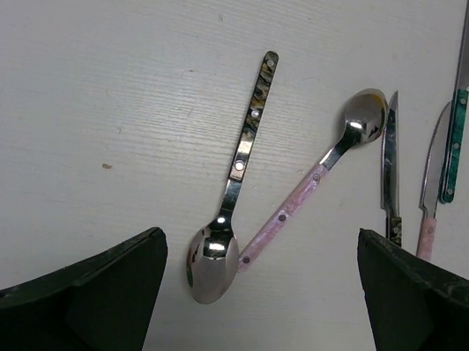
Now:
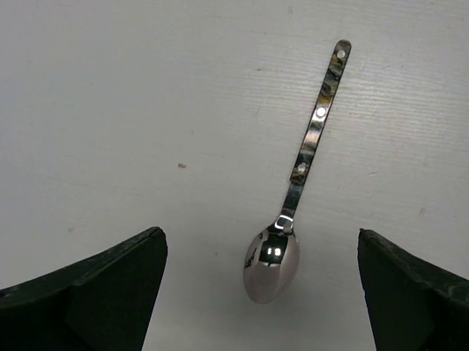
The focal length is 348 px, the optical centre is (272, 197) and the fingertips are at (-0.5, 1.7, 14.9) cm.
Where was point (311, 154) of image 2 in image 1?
[247, 153]
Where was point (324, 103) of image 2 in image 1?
[258, 106]
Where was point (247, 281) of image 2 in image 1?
[192, 278]
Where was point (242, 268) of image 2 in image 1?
[184, 265]
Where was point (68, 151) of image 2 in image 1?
out of view
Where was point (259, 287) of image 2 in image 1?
[206, 283]
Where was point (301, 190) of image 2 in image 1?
[239, 187]
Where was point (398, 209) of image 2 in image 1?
[322, 203]
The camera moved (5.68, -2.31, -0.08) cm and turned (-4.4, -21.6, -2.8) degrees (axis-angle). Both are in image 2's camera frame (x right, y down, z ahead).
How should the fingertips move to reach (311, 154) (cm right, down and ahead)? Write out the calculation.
Match in image 1: (247, 153)
Lens distortion: small
With the camera's turn undone = (247, 153) rotated by (4.4, 21.6, 2.8) degrees = (385, 125)
Shift in x = 385 - 311 = 74 px
Pixels from centre = 385 - 272 = 113 px
Depth = (focal length * move right - pixels from centre * move ahead) / shift = (348 * 5.68 - 113 * (-0.08)) / 74 = (1976.64 - (-9.04)) / 74 = 1985.68 / 74 = 26.8 cm
Right of the camera = (x - centre x) * depth / focal length = (311 - 272) * 26.8 / 348 = 3.0 cm
Down from the camera = (y - centre y) * depth / focal length = (154 - 197) * 26.8 / 348 = -3.3 cm
From the fingertips = (right, down, depth) - fingertips = (3.0, -3.3, 26.8) - (-0.5, 1.7, 14.9) = (3.5, -5.0, 11.9) cm
Between the fingers? no
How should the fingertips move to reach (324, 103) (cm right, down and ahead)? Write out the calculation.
Match in image 1: (258, 106)
Lens distortion: small
With the camera's turn undone = (258, 106) rotated by (4.4, 21.6, 2.8) degrees = (401, 73)
Shift in x = 401 - 324 = 77 px
Pixels from centre = 401 - 272 = 129 px
Depth = (focal length * move right - pixels from centre * move ahead) / shift = (348 * 5.68 - 129 * (-0.08)) / 77 = (1976.64 - (-10.32)) / 77 = 1986.96 / 77 = 25.8 cm
Right of the camera = (x - centre x) * depth / focal length = (324 - 272) * 25.8 / 348 = 3.9 cm
Down from the camera = (y - centre y) * depth / focal length = (103 - 197) * 25.8 / 348 = -7.0 cm
From the fingertips = (right, down, depth) - fingertips = (3.9, -7.0, 25.8) - (-0.5, 1.7, 14.9) = (4.4, -8.7, 10.9) cm
Between the fingers? no
